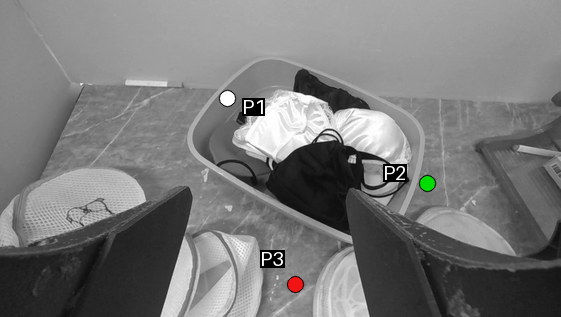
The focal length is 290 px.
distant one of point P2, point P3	Point P2.
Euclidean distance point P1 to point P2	403 mm.
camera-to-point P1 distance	524 mm.
